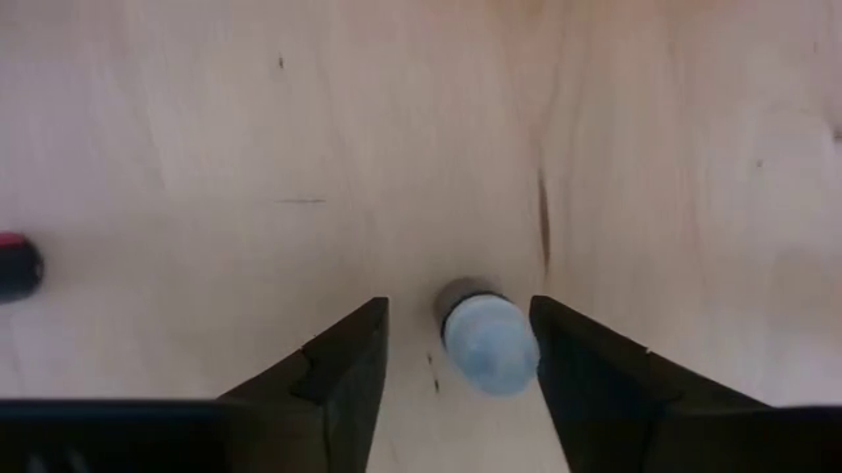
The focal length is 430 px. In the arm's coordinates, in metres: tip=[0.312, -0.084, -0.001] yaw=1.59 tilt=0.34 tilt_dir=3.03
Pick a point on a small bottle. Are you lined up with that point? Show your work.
Small bottle: at (488, 342)
Where the gripper would land: (464, 315)
Offset right in the image ~ 0.001 m
Offset up in the image ~ 0.000 m
Image right, in the arm's axes = (cos(yaw), sin(yaw)) = (cos(1.59), sin(1.59)) = (-0.019, 1.000)
Image up, in the arm's axes = (-sin(yaw), cos(yaw)) = (-1.000, -0.019)
Move = offset right * image right + offset up * image up = 0.001 * (-0.019, 1.000) + 0.000 * (-1.000, -0.019) = (0.000, 0.001) m
Target = tip + move = (0.312, -0.084) + (0.000, 0.001) = (0.312, -0.083) m
Distance to move = sqrt(0.000**2 + 0.001**2) = 0.001 m
Lined up (within 0.02 m)? 0.001 < 0.02, so yes
